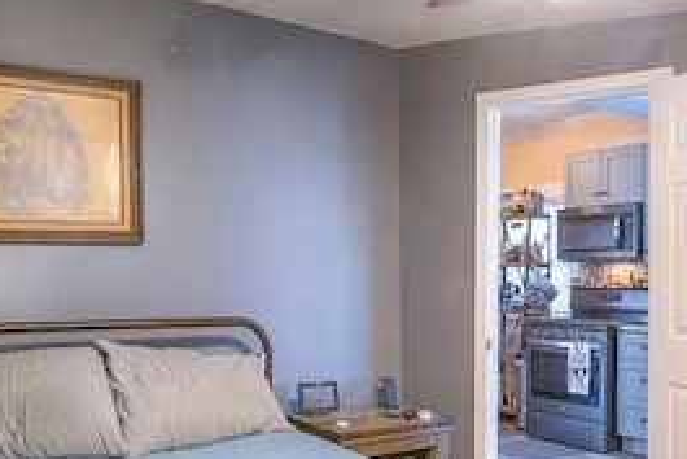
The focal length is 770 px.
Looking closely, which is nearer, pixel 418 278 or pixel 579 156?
pixel 418 278

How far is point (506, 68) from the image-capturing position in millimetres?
3612

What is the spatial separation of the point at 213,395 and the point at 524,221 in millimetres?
4658

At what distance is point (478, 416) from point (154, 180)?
180cm

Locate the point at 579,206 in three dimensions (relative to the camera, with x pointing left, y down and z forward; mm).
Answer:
(-1893, -177, 6053)

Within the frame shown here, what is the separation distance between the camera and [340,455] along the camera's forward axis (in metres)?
2.48

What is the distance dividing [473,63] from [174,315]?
181 cm

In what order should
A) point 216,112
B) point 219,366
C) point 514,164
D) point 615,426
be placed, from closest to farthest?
1. point 219,366
2. point 216,112
3. point 615,426
4. point 514,164

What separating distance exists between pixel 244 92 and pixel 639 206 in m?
3.37

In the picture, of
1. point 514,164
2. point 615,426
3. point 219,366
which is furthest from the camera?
point 514,164

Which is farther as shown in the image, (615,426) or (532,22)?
(615,426)

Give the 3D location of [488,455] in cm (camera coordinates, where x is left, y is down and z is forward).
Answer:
(-69, 107, 354)

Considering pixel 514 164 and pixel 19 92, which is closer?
pixel 19 92

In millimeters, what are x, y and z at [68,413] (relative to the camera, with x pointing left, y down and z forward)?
(852, 582, 2451)

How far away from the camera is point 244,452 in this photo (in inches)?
98.1

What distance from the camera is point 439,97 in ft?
12.5

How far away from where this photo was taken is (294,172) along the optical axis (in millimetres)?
3570

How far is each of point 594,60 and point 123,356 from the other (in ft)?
7.50

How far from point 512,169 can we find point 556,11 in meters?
3.86

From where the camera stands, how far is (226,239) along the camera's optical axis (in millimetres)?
3374

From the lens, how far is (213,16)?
133 inches

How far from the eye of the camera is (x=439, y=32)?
12.0 feet

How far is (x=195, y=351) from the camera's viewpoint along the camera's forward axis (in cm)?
315
